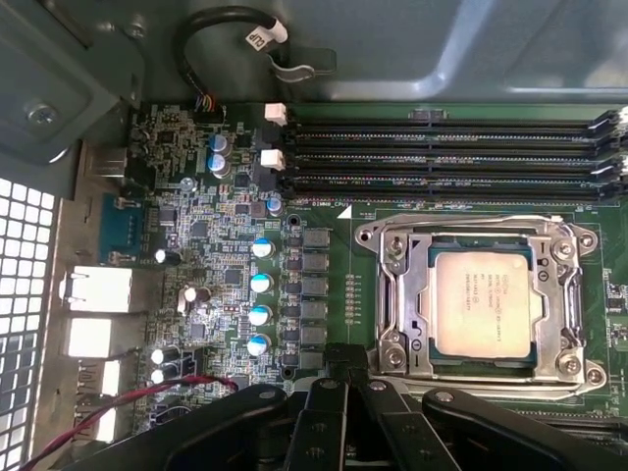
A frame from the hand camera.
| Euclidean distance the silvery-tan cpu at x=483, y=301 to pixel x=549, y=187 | 5.9 centimetres |
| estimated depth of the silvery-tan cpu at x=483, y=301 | 15.7 centimetres |
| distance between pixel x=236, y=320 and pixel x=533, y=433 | 11.9 centimetres |
